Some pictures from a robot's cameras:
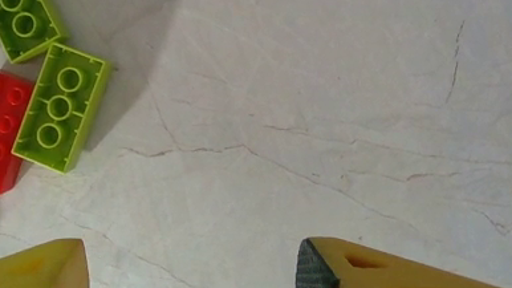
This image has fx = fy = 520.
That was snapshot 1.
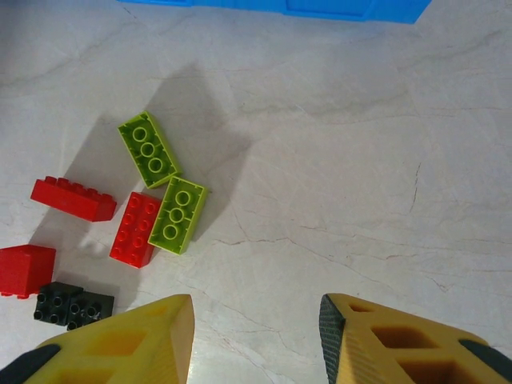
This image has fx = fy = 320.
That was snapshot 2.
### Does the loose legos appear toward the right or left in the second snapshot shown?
left

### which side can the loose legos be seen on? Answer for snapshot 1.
left

